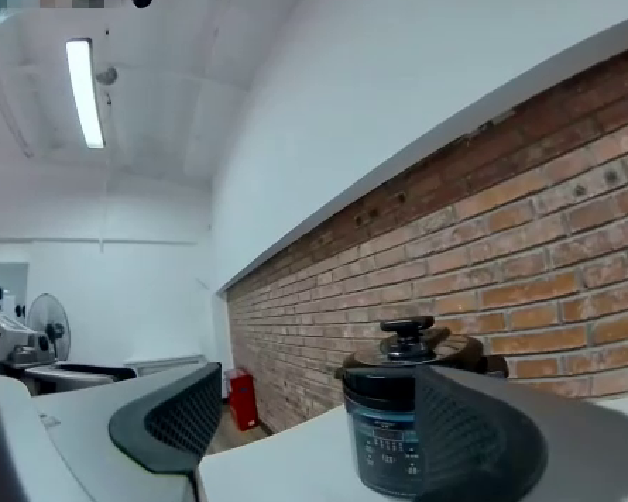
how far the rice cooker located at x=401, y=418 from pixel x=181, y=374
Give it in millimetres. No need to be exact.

260 millimetres.

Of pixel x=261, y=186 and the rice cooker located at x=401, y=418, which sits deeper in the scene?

Pixel x=261, y=186.

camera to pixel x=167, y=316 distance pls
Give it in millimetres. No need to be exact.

2186 millimetres.

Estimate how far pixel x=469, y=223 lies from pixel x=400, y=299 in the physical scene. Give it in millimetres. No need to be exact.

302 millimetres.

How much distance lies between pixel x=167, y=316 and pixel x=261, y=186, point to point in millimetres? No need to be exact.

2096 millimetres.

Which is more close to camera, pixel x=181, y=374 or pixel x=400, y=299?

Pixel x=181, y=374.

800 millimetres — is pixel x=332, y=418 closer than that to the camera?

Yes.

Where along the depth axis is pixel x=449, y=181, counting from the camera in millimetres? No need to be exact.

515 millimetres.

